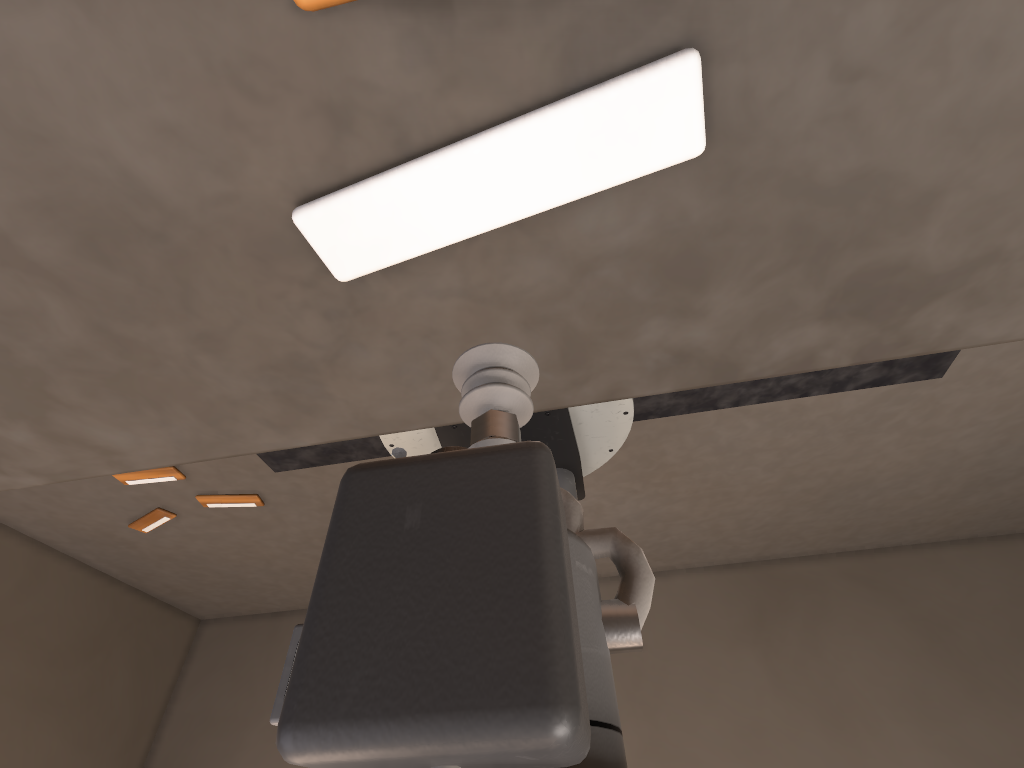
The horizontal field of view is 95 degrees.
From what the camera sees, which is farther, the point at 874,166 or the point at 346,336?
the point at 346,336

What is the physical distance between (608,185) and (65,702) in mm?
2316

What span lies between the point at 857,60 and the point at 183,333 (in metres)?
0.381

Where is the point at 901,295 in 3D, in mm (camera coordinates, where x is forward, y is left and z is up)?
(293, -242, 55)

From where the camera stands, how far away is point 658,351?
0.320 meters

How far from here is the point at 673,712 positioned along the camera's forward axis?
158.2 cm

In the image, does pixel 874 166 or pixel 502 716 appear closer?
pixel 502 716

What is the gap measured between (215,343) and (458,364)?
247mm

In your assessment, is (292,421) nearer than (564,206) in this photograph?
No

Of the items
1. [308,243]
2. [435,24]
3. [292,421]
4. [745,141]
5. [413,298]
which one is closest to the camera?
[435,24]

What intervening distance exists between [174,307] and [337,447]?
3.291 ft

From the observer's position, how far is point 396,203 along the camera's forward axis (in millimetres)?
229

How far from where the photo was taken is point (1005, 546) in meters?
1.728

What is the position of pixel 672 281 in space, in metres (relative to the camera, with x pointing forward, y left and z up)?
(0.280, -0.095, 0.061)

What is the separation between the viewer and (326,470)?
1310mm

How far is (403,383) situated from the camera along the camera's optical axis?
1.098 ft

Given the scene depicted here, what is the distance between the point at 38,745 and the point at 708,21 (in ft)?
7.778

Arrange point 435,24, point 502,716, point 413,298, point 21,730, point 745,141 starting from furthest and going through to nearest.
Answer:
point 21,730 → point 413,298 → point 745,141 → point 435,24 → point 502,716

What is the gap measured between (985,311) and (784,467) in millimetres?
1212

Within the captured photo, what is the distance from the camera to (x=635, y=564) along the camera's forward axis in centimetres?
8.9

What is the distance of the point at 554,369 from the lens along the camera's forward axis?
32.9 cm

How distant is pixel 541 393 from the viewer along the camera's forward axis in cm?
34.7

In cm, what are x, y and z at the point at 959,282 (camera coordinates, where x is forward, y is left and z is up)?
(28.7, -27.2, 6.2)
